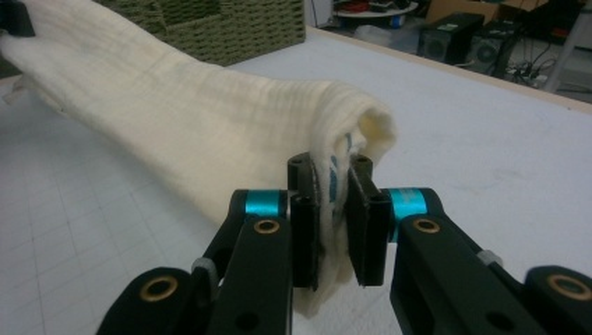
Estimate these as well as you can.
- From the viewpoint of this shot, is point (x=245, y=48) under 1 metre away?
- Yes
- From the viewpoint of this shot, is point (x=425, y=108) under 0.14 metres away?
- No
- From the viewpoint of this shot, is point (x=448, y=180) under 0.1 metres away?
- No
